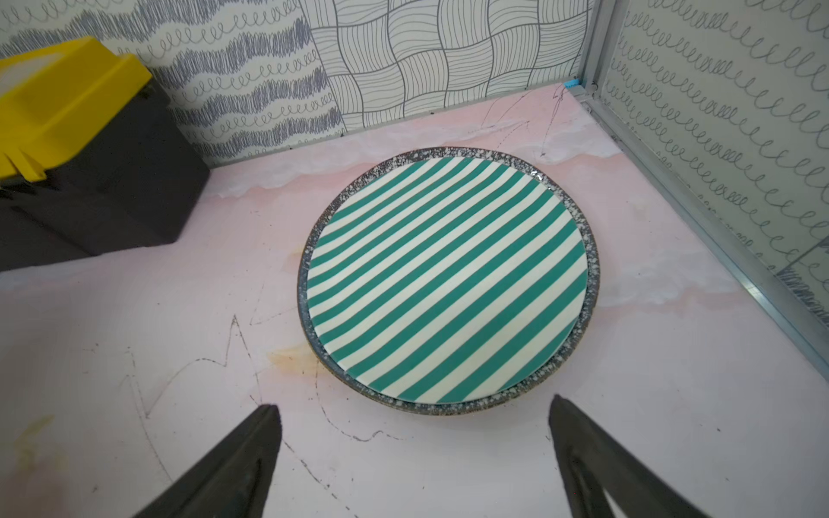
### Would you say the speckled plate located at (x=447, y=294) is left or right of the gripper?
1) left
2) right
2)

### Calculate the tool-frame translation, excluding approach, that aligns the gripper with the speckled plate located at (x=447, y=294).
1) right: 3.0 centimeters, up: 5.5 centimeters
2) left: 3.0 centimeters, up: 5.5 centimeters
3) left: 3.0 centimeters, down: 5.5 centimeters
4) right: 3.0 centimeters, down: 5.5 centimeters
4)

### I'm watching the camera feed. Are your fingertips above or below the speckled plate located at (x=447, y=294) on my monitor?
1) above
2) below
2)

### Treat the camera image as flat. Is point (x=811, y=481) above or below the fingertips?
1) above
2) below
2)

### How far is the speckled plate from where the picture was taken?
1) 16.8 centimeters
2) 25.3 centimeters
2)

